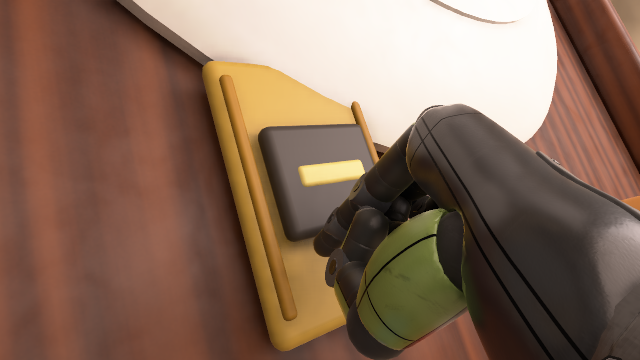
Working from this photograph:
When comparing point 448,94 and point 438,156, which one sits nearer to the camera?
point 438,156

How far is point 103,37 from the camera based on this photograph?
22.0cm

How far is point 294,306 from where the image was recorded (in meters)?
0.193

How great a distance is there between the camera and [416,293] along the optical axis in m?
0.097

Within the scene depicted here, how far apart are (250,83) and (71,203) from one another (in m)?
0.121

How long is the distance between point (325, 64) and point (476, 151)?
0.186 meters

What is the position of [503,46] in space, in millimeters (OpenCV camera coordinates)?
(203, -148, 400)

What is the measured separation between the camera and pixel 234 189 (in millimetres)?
210

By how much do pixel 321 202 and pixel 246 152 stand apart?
53mm

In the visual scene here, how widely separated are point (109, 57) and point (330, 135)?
14.3cm

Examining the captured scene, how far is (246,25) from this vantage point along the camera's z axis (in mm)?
242

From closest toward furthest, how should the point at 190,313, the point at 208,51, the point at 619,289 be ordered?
1. the point at 619,289
2. the point at 190,313
3. the point at 208,51

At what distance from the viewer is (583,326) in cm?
6.1

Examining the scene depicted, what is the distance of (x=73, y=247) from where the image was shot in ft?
0.576

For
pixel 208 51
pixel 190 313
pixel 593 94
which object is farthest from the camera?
pixel 593 94

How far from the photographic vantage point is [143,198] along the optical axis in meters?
0.200

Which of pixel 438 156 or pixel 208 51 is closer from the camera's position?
pixel 438 156

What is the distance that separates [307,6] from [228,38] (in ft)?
0.219

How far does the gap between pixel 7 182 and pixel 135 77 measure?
0.292 ft

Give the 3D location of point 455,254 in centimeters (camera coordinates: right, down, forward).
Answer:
(3.4, 1.9, 9.1)

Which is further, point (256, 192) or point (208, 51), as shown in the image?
point (208, 51)

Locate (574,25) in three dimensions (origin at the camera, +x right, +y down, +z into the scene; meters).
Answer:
(0.511, -0.310, 0.727)

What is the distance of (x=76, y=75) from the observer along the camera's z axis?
204 mm
